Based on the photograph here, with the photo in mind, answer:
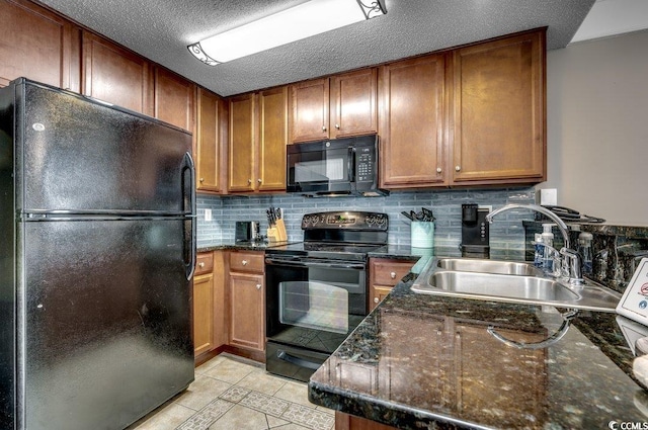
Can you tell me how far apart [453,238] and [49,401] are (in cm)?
244

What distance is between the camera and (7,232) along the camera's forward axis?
1238 millimetres

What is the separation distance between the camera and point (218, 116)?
8.95 ft

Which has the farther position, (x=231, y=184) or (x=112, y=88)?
(x=231, y=184)

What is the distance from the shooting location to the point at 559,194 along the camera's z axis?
80.0 inches

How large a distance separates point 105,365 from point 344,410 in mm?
1555

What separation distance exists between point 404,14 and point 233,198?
7.29 ft

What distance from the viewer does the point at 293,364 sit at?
7.19ft

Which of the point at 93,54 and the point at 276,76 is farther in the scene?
the point at 276,76

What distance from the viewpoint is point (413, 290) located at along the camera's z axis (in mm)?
1021

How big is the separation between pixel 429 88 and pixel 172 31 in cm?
167

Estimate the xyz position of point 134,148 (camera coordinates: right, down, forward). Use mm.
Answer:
(-999, -352, 1600)

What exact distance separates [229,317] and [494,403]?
7.98 ft

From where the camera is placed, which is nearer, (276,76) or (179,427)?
(179,427)

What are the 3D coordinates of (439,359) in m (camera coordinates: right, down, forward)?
(0.20, 0.26, 0.54)

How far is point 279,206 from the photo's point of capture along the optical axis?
115 inches

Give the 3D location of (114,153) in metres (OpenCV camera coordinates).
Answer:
(-1.04, -0.31, 1.51)

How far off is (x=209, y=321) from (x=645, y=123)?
10.6 feet

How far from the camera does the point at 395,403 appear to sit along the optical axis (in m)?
0.42

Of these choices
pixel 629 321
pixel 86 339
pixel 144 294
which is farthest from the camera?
pixel 144 294

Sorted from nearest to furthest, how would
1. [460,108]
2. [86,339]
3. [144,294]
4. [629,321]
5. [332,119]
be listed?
[629,321] → [86,339] → [144,294] → [460,108] → [332,119]

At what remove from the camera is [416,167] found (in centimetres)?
213

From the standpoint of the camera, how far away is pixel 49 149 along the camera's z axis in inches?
49.8
